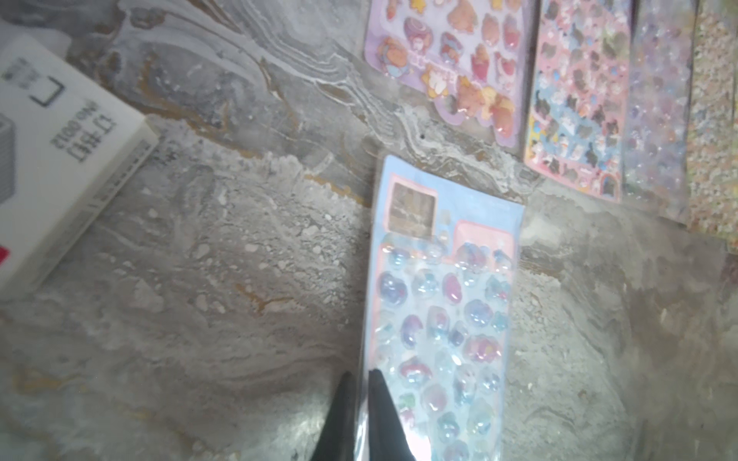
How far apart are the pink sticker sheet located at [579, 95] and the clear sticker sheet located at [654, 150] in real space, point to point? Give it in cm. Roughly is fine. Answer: about 10 cm
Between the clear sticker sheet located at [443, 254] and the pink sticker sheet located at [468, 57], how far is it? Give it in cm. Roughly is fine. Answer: about 10 cm
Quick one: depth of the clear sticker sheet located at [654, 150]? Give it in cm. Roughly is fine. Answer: about 20 cm
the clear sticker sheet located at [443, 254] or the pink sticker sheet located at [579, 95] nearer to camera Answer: the clear sticker sheet
